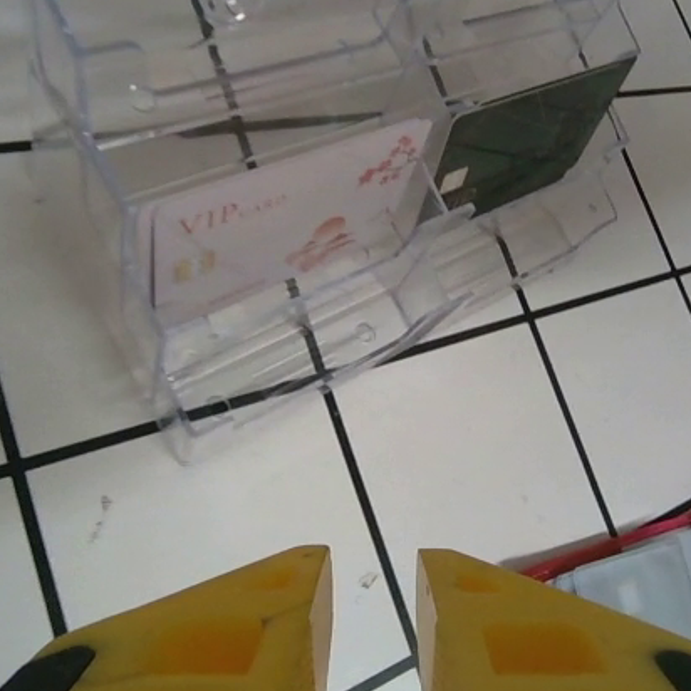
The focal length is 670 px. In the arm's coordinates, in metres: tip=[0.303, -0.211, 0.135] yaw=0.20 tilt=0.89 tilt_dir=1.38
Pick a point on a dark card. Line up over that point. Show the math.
Dark card: at (512, 148)
Spot straight below the gripper: (195, 576)
Offset right in the image ≈ 0.083 m
Offset up in the image ≈ 0.139 m
Image right, in the arm's axes = (cos(yaw), sin(yaw)) = (cos(0.20), sin(0.20)) = (0.980, 0.199)
Image up, in the arm's axes = (-sin(yaw), cos(yaw)) = (-0.199, 0.980)
Move = offset right · image right + offset up · image up = 0.083 · (0.980, 0.199) + 0.139 · (-0.199, 0.980) = (0.054, 0.153) m
New position = tip + move = (0.303, -0.211) + (0.054, 0.153) = (0.357, -0.058) m
Length of the move = √(0.054² + 0.153²) = 0.162 m
Lined up already (within 0.02 m)? 0.162 ≥ 0.02, so no
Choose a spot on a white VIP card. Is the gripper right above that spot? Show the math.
White VIP card: at (247, 232)
Spot straight below the gripper: (195, 576)
Offset right in the image ≈ -0.006 m (measured parallel to the ground, though from here the point appears right of the landing spot)
Offset up in the image ≈ 0.086 m
Image right, in the arm's axes = (cos(yaw), sin(yaw)) = (cos(0.20), sin(0.20)) = (0.980, 0.199)
Image up, in the arm's axes = (-sin(yaw), cos(yaw)) = (-0.199, 0.980)
Move = offset right · image right + offset up · image up = -0.006 · (0.980, 0.199) + 0.086 · (-0.199, 0.980) = (-0.023, 0.083) m
New position = tip + move = (0.303, -0.211) + (-0.023, 0.083) = (0.280, -0.128) m
Length of the move = √((-0.023)² + 0.083²) = 0.086 m
Lined up (within 0.02 m)? 0.086 ≥ 0.02, so no
